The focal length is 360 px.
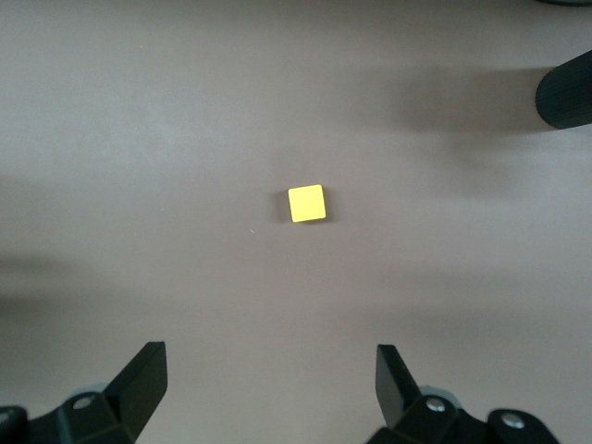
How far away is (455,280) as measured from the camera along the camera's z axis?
0.58 metres

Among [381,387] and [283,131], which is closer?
[381,387]

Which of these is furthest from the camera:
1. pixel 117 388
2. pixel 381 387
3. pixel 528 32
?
pixel 528 32

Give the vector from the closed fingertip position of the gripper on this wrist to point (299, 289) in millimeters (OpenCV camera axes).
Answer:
(12, 49, 429)

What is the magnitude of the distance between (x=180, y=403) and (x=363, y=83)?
2.027 ft

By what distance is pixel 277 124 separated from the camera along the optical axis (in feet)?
1.85

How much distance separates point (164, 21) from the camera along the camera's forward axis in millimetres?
553

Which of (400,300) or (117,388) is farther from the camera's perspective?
(400,300)

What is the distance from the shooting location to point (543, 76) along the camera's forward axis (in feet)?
1.80

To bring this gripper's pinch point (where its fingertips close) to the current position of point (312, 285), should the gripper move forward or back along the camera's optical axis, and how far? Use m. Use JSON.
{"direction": "forward", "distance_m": 0.428}

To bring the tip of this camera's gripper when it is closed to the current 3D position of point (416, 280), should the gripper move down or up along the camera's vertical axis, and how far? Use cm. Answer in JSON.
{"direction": "down", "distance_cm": 3.4}

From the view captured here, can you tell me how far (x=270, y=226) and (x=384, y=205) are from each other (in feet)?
0.61

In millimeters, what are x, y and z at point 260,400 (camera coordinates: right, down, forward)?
(-66, 306, 616)

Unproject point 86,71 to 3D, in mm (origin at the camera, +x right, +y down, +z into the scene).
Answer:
(-337, -242, 564)

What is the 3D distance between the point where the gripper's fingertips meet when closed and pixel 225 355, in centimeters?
48.8

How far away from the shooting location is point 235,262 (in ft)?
1.94

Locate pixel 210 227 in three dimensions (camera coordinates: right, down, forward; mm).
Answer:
(-144, 6, 585)

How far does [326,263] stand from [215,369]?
0.27 meters

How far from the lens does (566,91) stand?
18.82 inches

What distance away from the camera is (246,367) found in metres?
0.61

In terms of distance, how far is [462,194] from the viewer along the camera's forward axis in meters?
0.57

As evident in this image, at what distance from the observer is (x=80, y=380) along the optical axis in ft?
2.04

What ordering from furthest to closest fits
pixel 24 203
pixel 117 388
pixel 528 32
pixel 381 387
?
pixel 24 203, pixel 528 32, pixel 381 387, pixel 117 388

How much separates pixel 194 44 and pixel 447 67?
39.4 centimetres

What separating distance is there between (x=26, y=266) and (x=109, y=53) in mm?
382

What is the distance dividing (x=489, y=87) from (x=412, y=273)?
0.32m
